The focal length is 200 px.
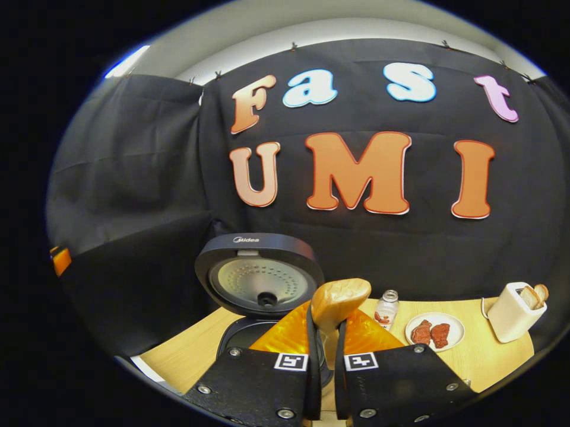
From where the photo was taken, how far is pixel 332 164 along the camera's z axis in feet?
2.151

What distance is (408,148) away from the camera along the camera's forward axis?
49.9 centimetres

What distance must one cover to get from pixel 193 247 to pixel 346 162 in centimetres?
92.1

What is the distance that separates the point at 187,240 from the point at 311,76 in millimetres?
1095

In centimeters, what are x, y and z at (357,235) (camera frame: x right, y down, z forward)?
(26.9, 9.5, 66.1)

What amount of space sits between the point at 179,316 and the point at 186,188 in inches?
33.33

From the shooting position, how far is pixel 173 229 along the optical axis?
2.781 feet

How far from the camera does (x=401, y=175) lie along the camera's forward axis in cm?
53.3

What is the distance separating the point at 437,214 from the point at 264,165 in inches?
29.25

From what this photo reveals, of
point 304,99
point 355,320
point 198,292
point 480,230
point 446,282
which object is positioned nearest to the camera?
point 355,320

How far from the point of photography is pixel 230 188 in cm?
104.6

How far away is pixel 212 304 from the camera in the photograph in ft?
3.766

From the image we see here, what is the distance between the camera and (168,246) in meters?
0.825

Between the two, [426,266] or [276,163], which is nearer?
[426,266]

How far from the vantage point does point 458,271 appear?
1.492 feet

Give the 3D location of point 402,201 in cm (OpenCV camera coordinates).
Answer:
(39.5, -5.0, 54.8)

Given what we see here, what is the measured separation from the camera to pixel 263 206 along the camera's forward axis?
899 mm

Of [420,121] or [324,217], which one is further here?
[324,217]

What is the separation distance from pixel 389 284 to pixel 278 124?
35.80 inches

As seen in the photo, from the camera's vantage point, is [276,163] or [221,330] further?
[276,163]

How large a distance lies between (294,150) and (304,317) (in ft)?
2.382

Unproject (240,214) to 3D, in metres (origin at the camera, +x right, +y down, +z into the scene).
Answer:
(-0.262, 0.005, 1.078)

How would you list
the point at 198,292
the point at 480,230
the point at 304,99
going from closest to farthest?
the point at 480,230 → the point at 304,99 → the point at 198,292
